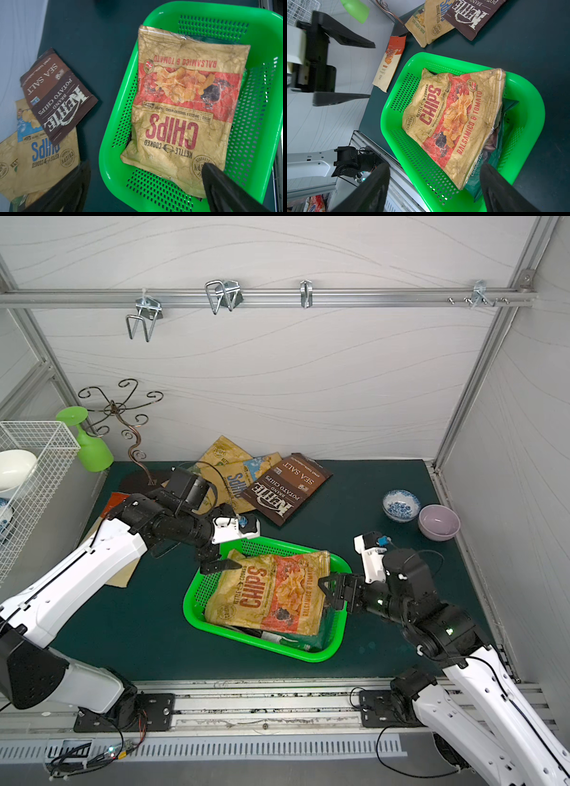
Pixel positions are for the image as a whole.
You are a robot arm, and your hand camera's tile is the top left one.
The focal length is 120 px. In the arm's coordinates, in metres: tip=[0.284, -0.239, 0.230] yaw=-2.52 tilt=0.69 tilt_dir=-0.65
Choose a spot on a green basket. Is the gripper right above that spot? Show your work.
Green basket: pixel (281, 36)
Where the gripper would land: (164, 143)
Error right in the picture ≈ 0.198 m
Error up in the picture ≈ 0.166 m
Picture right, in the arm's axes = (cos(yaw), sin(yaw)) = (cos(-2.52), sin(-2.52)) = (-0.813, -0.582)
Picture up, in the arm's axes = (-sin(yaw), cos(yaw)) = (0.582, -0.813)
Move = error right × picture right + error up × picture up = 0.198 × (-0.813, -0.582) + 0.166 × (0.582, -0.813) = (-0.064, -0.250) m
New position = tip + move = (0.284, -0.239) + (-0.064, -0.250) = (0.220, -0.489) m
Length of the move = √((-0.064)² + (-0.250)²) = 0.258 m
Lined up (within 0.02 m)? 0.258 ≥ 0.02, so no
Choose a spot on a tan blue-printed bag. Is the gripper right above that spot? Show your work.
Tan blue-printed bag: pixel (38, 152)
Where the gripper would land: (164, 143)
Error right in the picture ≈ -0.363 m
Error up in the picture ≈ -0.036 m
Picture right, in the arm's axes = (cos(yaw), sin(yaw)) = (cos(-2.52), sin(-2.52)) = (-0.813, -0.582)
Picture up, in the arm's axes = (-sin(yaw), cos(yaw)) = (0.582, -0.813)
Move = error right × picture right + error up × picture up = -0.363 × (-0.813, -0.582) + (-0.036) × (0.582, -0.813) = (0.274, 0.241) m
New position = tip + move = (0.284, -0.239) + (0.274, 0.241) = (0.558, 0.002) m
Length of the move = √(0.274² + 0.241²) = 0.365 m
Lined up (within 0.02 m)? 0.365 ≥ 0.02, so no
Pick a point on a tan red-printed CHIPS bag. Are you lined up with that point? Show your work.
Tan red-printed CHIPS bag: pixel (183, 109)
Where the gripper would land: (164, 143)
Error right in the picture ≈ 0.041 m
Error up in the picture ≈ 0.063 m
Picture right, in the arm's axes = (cos(yaw), sin(yaw)) = (cos(-2.52), sin(-2.52)) = (-0.813, -0.582)
Picture up, in the arm's axes = (-sin(yaw), cos(yaw)) = (0.582, -0.813)
Move = error right × picture right + error up × picture up = 0.041 × (-0.813, -0.582) + 0.063 × (0.582, -0.813) = (0.003, -0.075) m
New position = tip + move = (0.284, -0.239) + (0.003, -0.075) = (0.287, -0.314) m
Length of the move = √(0.003² + (-0.075)²) = 0.075 m
Lined up (within 0.02 m)? 0.075 ≥ 0.02, so no
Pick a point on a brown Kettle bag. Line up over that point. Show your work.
Brown Kettle bag: pixel (56, 97)
Where the gripper would land: (164, 143)
Error right in the picture ≈ -0.308 m
Error up in the picture ≈ 0.111 m
Picture right, in the arm's axes = (cos(yaw), sin(yaw)) = (cos(-2.52), sin(-2.52)) = (-0.813, -0.582)
Picture up, in the arm's axes = (-sin(yaw), cos(yaw)) = (0.582, -0.813)
Move = error right × picture right + error up × picture up = -0.308 × (-0.813, -0.582) + 0.111 × (0.582, -0.813) = (0.315, 0.089) m
New position = tip + move = (0.284, -0.239) + (0.315, 0.089) = (0.599, -0.150) m
Length of the move = √(0.315² + 0.089²) = 0.327 m
Already lined up (within 0.02 m)? 0.327 ≥ 0.02, so no
